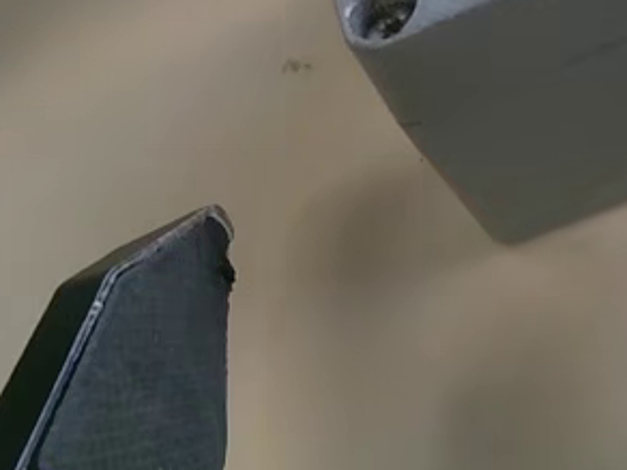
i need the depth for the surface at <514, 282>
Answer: The depth is 134 millimetres.
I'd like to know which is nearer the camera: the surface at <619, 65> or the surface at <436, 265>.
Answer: I'd say the surface at <619, 65>.
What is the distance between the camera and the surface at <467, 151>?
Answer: 108 millimetres from the camera.
